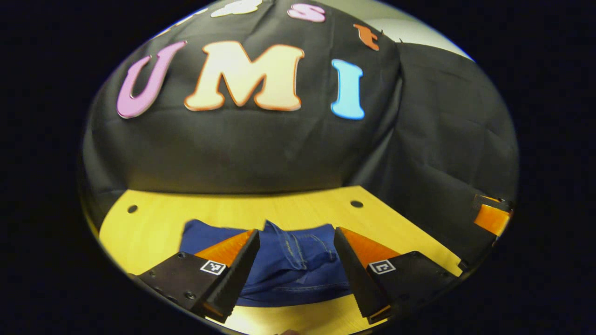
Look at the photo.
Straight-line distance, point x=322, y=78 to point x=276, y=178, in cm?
Approx. 41.7 cm.
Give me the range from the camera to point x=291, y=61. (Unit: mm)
Approx. 336 mm.
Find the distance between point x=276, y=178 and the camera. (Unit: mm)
Approx. 502 mm.
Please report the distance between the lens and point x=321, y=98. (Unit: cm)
Approx. 43.1 cm.
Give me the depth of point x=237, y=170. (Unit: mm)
Approx. 440 mm.
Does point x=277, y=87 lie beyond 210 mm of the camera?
Yes.
